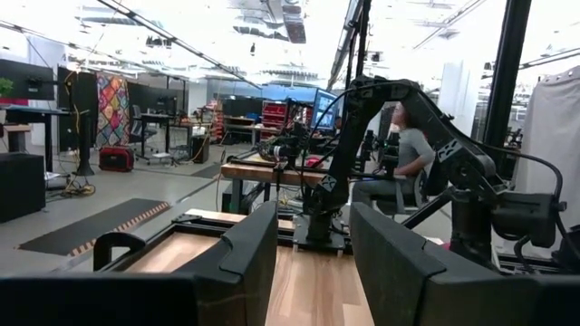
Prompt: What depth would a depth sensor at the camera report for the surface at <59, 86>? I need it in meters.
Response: About 3.71m.

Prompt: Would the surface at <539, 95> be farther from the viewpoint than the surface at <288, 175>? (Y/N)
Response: Y.

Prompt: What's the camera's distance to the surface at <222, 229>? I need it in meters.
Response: About 0.76m.

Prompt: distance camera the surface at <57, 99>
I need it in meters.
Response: About 3.70m.

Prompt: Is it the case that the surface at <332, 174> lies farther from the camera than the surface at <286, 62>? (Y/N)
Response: N.

